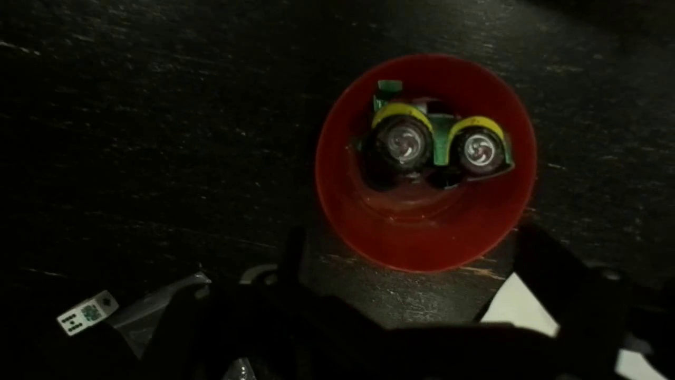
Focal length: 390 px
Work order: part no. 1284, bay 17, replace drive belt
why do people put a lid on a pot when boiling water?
It traps heat and steam, so the water boils sooner and uses less energy.

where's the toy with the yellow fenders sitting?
In the red bowl

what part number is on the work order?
The work order lists part no. 1284.

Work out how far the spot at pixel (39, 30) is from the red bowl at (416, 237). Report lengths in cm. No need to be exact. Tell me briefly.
~28 centimetres

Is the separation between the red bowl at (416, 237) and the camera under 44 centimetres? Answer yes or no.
yes

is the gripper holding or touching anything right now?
It doesn't look like it's holding anything, though the dark area around the jaws makes it hard to be certain.

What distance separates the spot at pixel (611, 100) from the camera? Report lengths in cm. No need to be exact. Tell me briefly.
Roughly 24 centimetres.

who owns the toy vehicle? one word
Unknown

